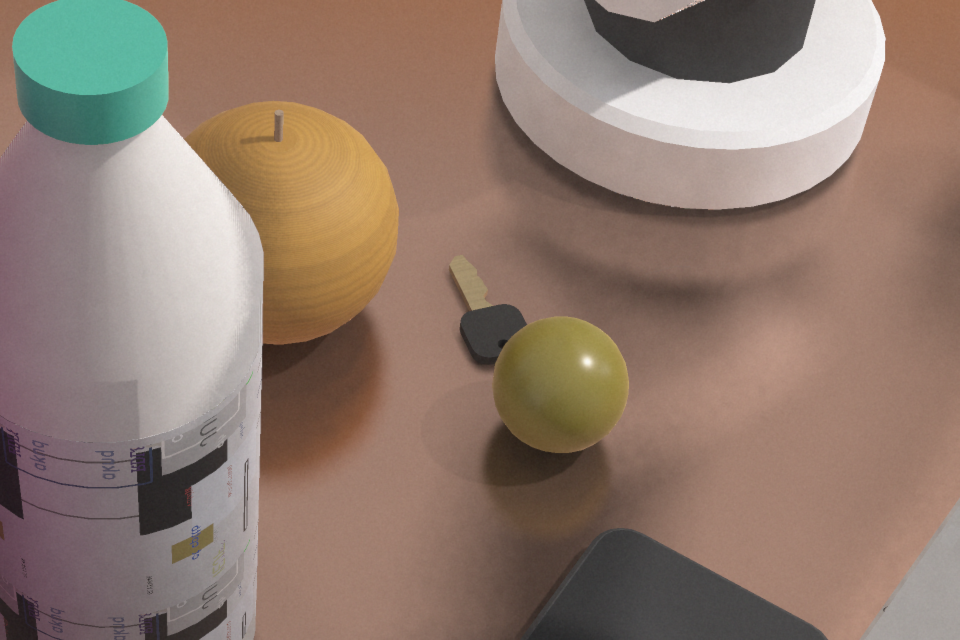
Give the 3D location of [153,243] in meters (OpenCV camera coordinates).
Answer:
(-0.067, -0.016, 0.415)

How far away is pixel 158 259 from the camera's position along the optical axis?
16.42 inches

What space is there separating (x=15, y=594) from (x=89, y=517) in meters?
0.048

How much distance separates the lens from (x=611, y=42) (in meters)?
0.674

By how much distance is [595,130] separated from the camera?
65.9cm

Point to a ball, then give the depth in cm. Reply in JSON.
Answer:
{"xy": [560, 384], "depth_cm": 57.2}

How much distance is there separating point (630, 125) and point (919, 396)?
0.125 m

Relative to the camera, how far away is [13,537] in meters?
0.471

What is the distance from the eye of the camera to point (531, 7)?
684 millimetres

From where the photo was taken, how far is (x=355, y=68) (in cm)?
70.8

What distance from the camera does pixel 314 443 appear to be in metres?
0.594

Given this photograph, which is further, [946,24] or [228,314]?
[946,24]

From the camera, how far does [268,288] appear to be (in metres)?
0.576

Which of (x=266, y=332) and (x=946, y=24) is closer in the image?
(x=266, y=332)

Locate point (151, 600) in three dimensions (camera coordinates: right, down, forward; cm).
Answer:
(-7.8, 6.7, 48.2)

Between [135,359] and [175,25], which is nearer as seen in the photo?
[135,359]

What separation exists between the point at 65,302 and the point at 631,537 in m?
0.212

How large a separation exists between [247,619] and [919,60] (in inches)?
13.83
